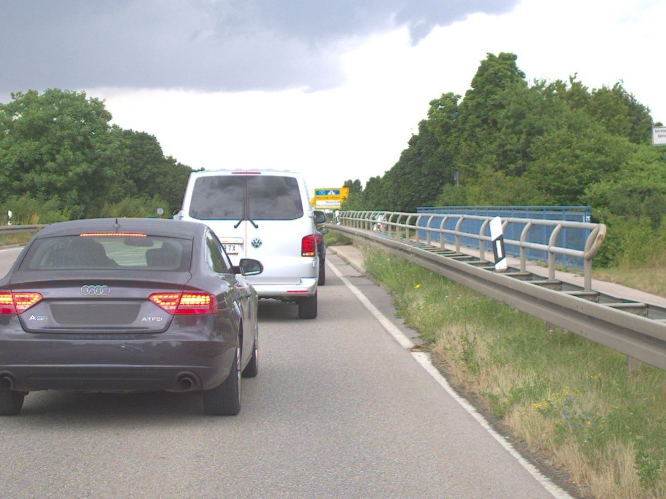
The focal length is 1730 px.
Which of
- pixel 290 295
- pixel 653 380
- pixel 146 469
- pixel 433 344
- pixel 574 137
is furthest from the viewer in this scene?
pixel 574 137

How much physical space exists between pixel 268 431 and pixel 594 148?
5345 centimetres

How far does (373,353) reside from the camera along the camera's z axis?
17.4 m

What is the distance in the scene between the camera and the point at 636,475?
8.78 meters

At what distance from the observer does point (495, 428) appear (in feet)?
38.0

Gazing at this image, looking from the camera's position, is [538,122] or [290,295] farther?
[538,122]

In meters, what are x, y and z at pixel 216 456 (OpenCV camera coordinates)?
(-0.70, 1.23, 10.32)

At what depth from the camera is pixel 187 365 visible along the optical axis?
37.0 feet

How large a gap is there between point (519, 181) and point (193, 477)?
5547 cm

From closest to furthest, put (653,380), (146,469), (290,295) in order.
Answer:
(146,469)
(653,380)
(290,295)

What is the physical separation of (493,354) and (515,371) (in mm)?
1265

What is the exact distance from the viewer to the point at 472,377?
1455 cm

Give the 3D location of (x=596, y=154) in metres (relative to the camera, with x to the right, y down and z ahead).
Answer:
(9.67, -3.48, 63.84)

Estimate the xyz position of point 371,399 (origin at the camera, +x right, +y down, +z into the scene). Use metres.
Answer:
(0.30, 1.15, 13.40)

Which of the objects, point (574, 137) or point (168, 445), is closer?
point (168, 445)

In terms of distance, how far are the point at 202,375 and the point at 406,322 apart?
35.0ft

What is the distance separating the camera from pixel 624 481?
8.74 metres

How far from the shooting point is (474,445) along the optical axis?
35.4 ft

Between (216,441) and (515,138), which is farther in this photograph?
(515,138)

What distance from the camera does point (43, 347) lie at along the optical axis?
11.2 meters

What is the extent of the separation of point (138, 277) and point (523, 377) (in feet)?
11.0

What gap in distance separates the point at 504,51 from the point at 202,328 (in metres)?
60.3

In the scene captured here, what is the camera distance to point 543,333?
635 inches
